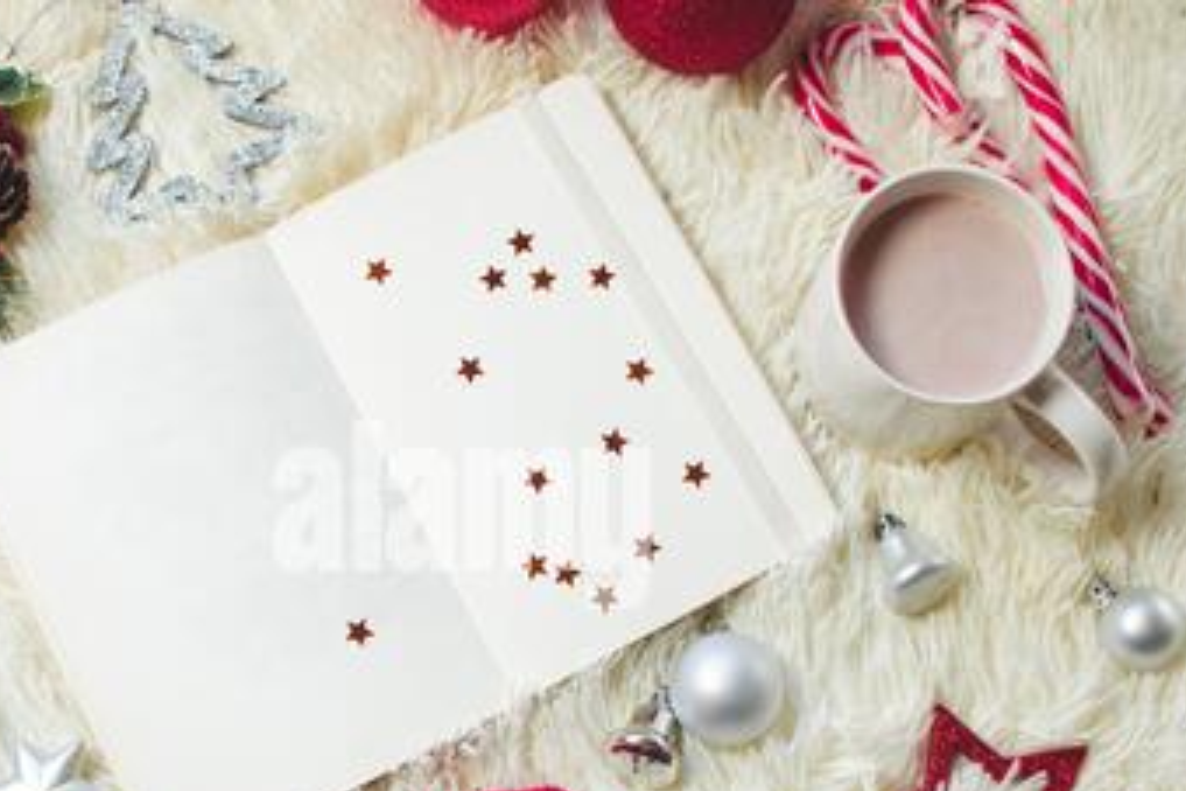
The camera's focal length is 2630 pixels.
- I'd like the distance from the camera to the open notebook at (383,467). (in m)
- 0.984m from the camera.
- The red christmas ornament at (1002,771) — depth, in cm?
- Maybe 96.1cm.
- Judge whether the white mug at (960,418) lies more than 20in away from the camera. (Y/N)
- Y
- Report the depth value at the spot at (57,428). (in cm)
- Looks like 99.0cm.
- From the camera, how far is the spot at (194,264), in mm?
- Its depth is about 996mm.
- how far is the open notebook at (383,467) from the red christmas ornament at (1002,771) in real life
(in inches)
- The distance is about 10.0in.
